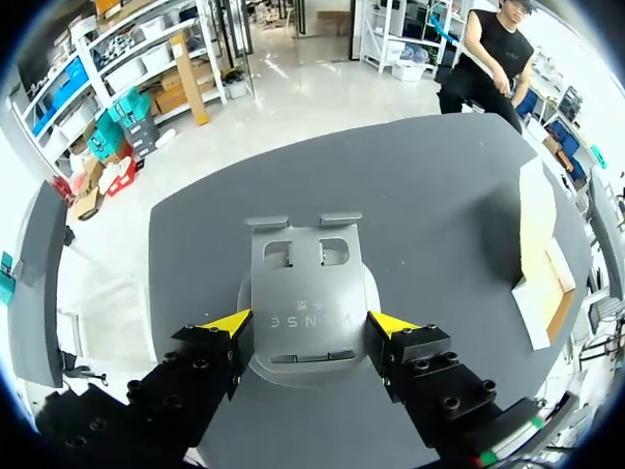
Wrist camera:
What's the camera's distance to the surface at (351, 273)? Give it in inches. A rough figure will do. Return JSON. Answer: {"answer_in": 4}
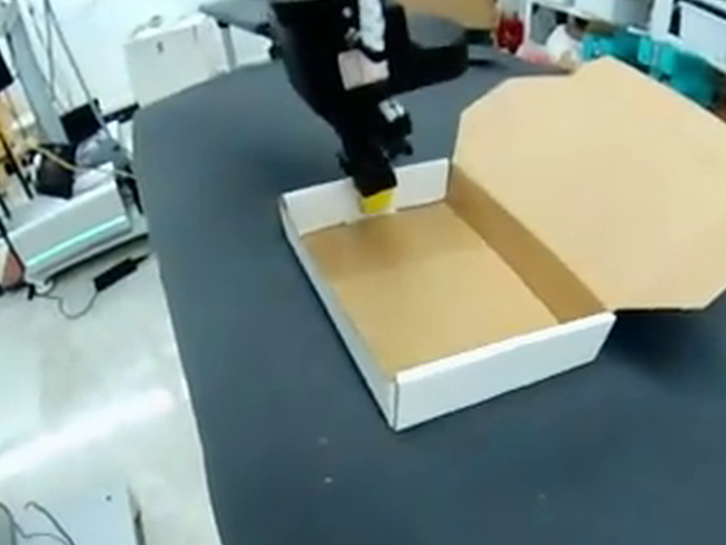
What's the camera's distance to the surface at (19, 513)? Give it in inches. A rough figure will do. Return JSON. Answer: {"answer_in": 32}
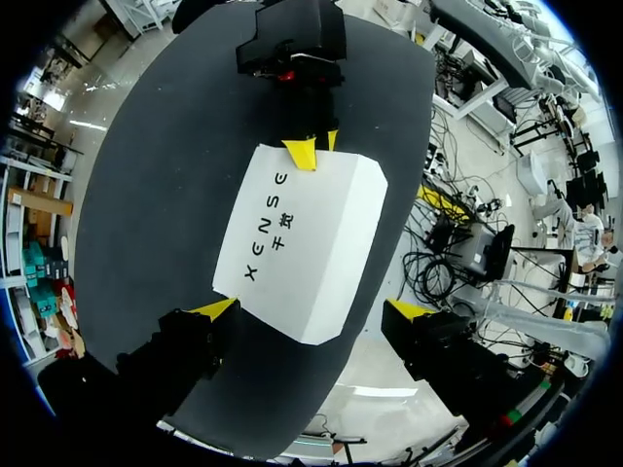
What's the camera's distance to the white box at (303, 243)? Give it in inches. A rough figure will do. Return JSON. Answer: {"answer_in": 7}
